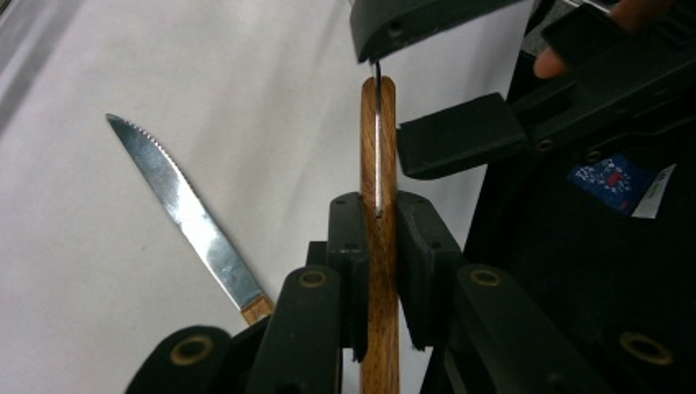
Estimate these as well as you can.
Please tell me whether the spot at column 109, row 142 or the spot at column 629, row 32 is farther from the camera. Answer: I think the spot at column 109, row 142.
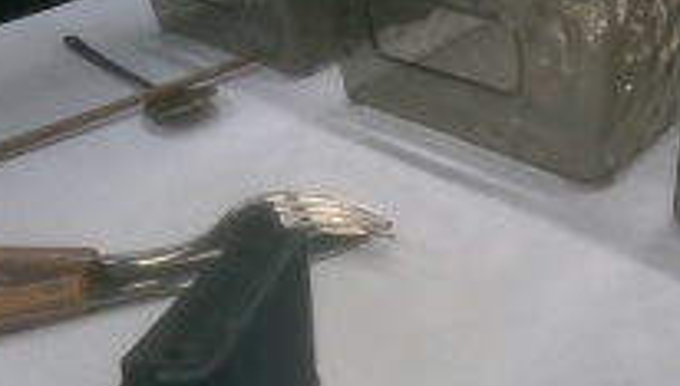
Please tell me whether the spot at column 90, row 301 or the spot at column 305, row 156 is farther from the camera. Answer: I think the spot at column 305, row 156.
